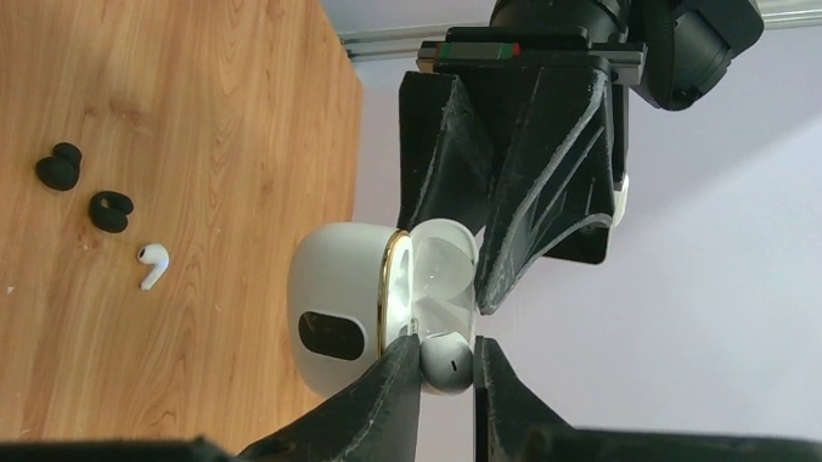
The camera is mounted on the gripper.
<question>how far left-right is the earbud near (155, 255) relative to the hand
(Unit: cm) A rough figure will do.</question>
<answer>20 left</answer>
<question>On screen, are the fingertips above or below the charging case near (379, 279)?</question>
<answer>below</answer>
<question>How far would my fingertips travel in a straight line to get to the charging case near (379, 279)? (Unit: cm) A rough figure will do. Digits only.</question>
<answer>3</answer>
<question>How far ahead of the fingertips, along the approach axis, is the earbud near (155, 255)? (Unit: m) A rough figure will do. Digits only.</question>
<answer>0.16</answer>
